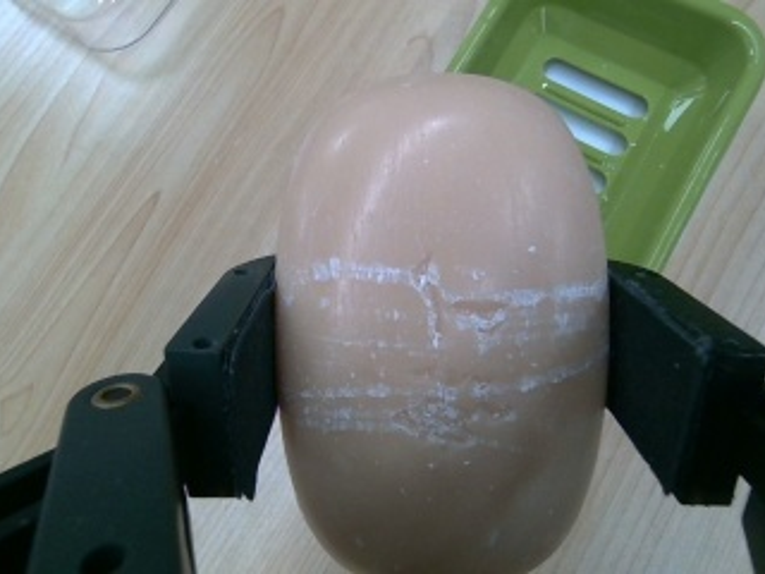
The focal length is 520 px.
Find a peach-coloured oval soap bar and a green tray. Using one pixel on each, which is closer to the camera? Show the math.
Peach-coloured oval soap bar: at (443, 264), depth: about 7.6 cm
Green tray: at (646, 65), depth: about 19.6 cm
Comparison: 7.6 < 19.6
Closer: peach-coloured oval soap bar
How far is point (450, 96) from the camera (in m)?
0.084
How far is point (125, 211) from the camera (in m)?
0.220
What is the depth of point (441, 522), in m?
0.075
